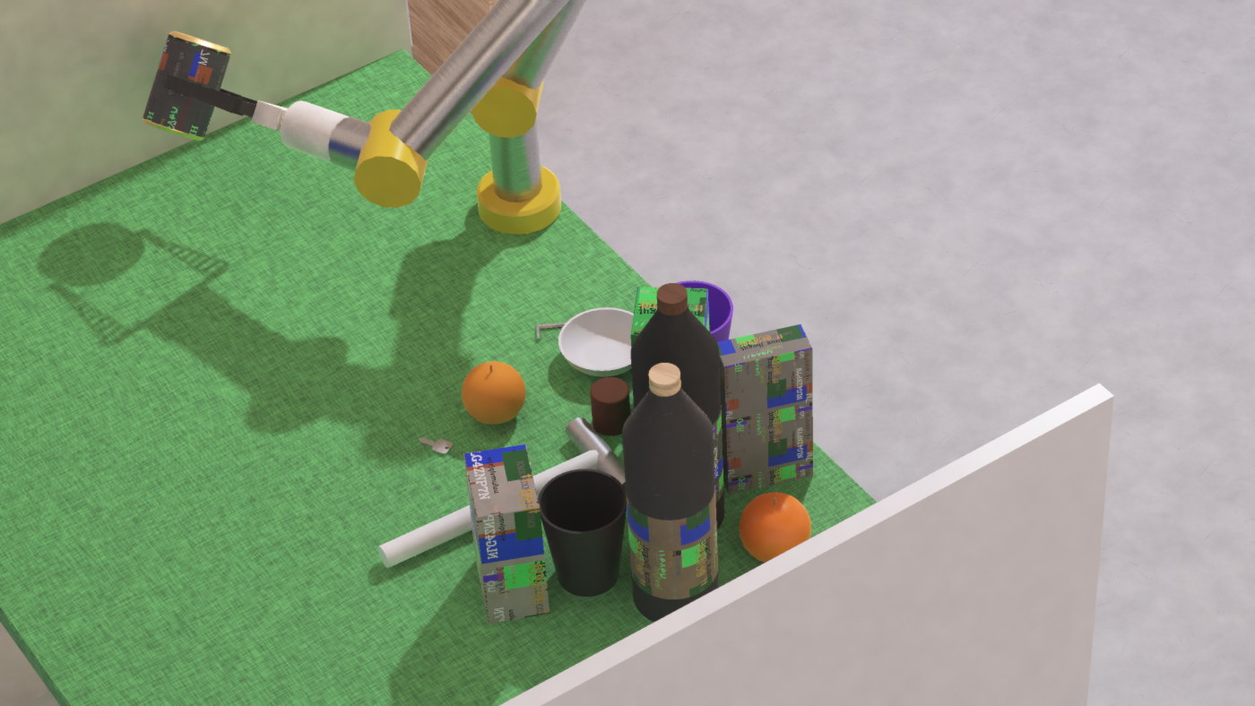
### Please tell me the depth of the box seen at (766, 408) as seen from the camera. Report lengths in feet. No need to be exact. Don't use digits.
ten feet

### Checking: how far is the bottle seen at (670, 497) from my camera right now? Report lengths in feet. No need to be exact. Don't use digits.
ten feet

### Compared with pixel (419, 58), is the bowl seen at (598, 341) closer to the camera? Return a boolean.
true

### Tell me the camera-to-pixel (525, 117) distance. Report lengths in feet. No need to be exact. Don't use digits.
eleven feet

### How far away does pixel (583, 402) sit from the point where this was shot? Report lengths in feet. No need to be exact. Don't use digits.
eleven feet

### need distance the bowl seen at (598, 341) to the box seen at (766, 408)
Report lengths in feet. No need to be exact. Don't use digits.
one foot

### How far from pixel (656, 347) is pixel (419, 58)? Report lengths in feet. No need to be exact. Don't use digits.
seven feet

